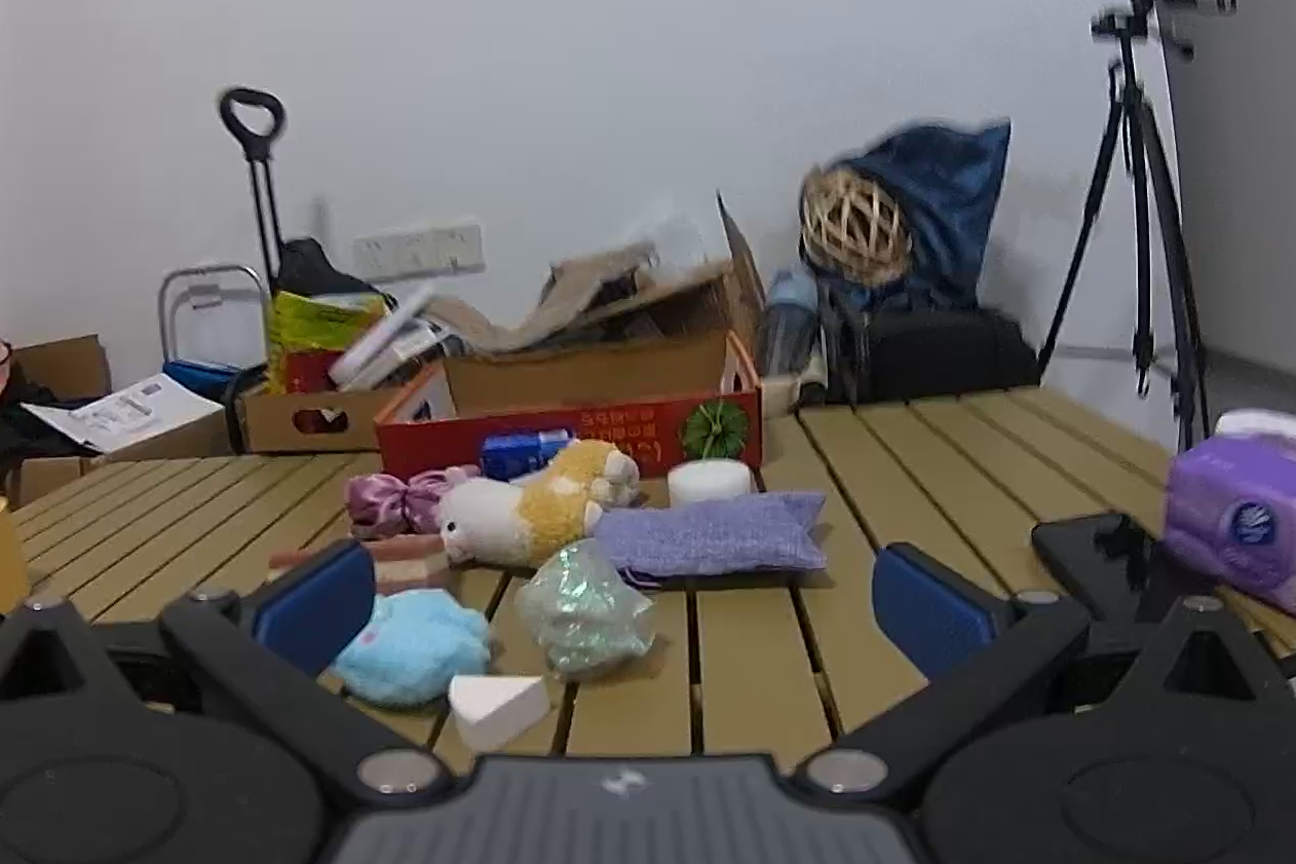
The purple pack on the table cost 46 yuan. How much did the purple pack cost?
46 yuan
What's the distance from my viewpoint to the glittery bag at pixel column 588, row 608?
33.6 centimetres
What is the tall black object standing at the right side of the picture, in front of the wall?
It is a tripod.
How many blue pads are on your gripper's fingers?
Two
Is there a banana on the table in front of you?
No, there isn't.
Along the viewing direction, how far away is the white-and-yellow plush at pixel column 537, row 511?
46.4 centimetres
